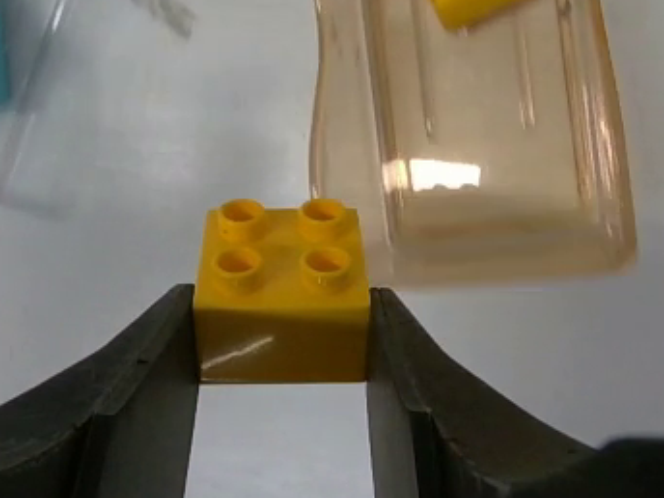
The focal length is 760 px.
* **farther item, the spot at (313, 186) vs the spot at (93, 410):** the spot at (313, 186)
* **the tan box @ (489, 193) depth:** 10 inches
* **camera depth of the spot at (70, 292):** 12 inches
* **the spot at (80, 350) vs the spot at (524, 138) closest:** the spot at (524, 138)
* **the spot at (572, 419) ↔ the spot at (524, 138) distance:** 4 inches
